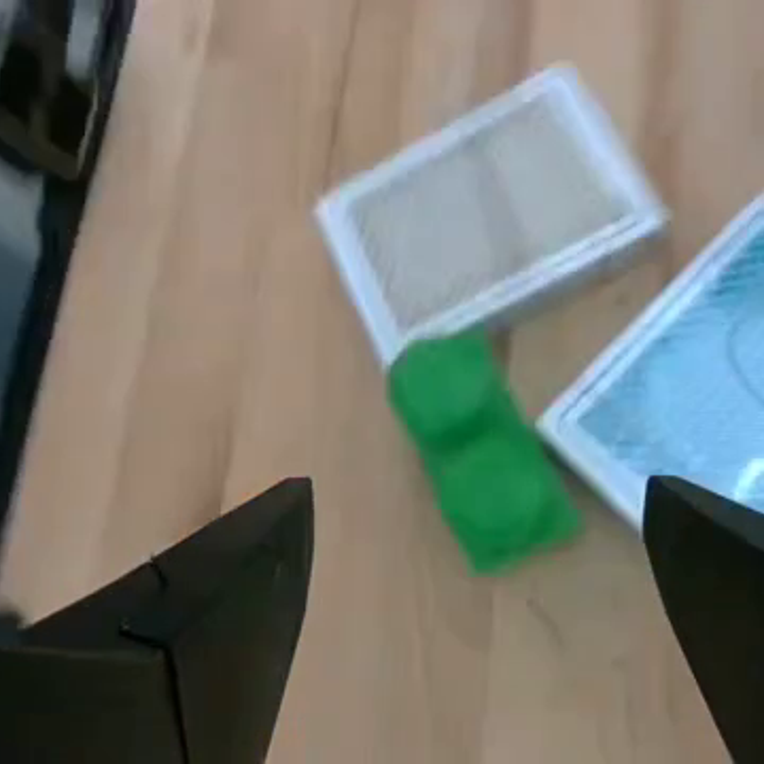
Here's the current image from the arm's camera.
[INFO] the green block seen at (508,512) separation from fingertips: 5.8 cm
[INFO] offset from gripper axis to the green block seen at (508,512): right by 1.3 cm, down by 3.0 cm
